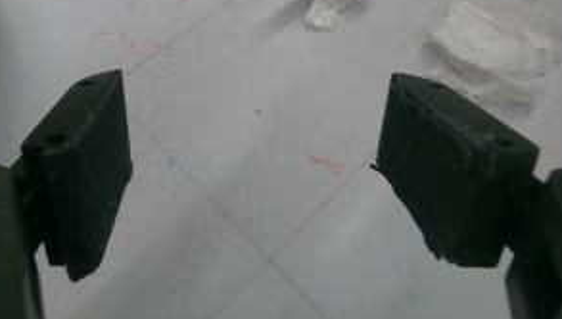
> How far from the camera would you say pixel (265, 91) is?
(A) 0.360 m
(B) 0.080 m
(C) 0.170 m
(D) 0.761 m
C
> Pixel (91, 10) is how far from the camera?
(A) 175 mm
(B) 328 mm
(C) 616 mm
A
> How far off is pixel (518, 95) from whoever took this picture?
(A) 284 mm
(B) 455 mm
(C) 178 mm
C
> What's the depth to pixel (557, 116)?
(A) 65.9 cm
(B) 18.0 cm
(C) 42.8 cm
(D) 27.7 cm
B
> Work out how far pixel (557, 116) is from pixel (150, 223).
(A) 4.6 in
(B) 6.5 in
B
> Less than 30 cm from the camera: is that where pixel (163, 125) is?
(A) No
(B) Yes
B
